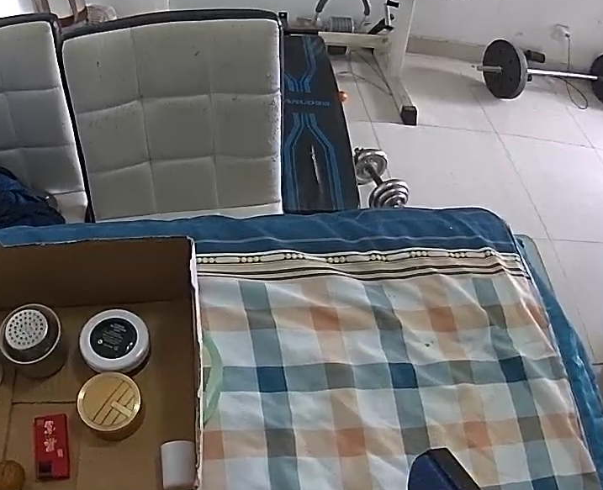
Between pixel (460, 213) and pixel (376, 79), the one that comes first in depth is pixel (460, 213).
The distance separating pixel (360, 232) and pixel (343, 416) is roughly 24.0 centimetres.
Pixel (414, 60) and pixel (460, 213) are 200.7 centimetres apart.
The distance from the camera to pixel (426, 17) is 234.5 centimetres.
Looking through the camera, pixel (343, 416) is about 52.2 centimetres away.
